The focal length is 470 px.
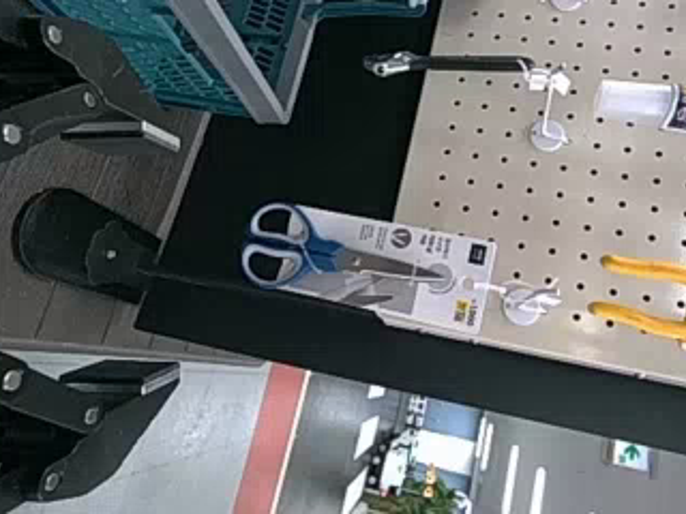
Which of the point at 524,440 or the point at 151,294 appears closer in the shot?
the point at 151,294

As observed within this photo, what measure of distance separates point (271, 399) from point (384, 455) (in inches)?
60.80

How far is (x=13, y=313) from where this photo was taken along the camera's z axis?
16.50 inches

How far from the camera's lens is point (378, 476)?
394.3 cm

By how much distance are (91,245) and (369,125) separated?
312mm

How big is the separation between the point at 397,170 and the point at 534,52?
0.184 metres

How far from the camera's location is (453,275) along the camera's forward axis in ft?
1.189

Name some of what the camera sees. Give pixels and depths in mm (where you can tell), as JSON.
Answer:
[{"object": "white card", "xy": [384, 238], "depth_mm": 383}, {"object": "white plastic hook", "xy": [522, 298]}]

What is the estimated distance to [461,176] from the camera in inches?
18.29

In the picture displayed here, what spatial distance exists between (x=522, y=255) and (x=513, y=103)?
0.534 ft

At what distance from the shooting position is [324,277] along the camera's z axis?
0.392 meters

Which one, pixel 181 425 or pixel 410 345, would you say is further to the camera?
pixel 181 425

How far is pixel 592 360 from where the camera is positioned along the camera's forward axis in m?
0.397

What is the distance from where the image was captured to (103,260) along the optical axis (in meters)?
0.473

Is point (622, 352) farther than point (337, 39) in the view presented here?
No

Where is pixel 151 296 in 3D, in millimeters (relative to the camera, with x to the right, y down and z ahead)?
(-214, 45, 539)

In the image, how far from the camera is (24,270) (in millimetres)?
420

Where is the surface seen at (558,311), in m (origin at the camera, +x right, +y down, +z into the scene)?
(0.198, 0.050, 0.412)
